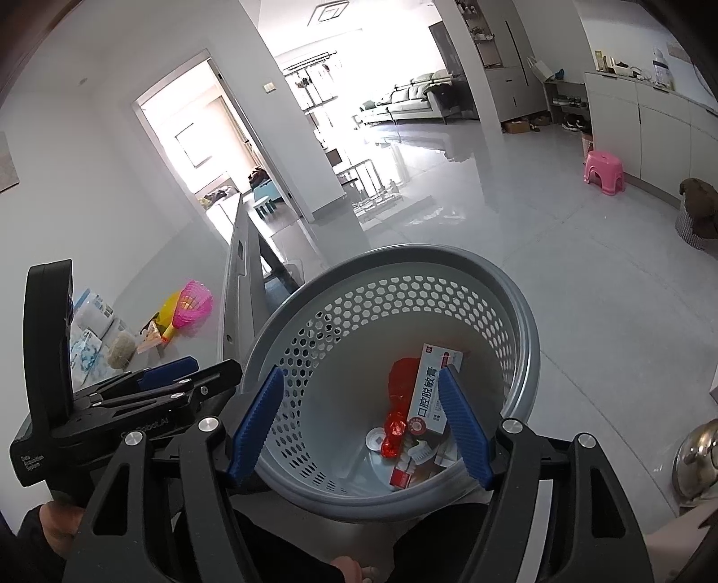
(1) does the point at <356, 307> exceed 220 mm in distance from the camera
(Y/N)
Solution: Y
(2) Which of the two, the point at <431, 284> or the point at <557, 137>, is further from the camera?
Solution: the point at <557, 137>
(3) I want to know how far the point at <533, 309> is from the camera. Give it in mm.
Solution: roughly 959 mm
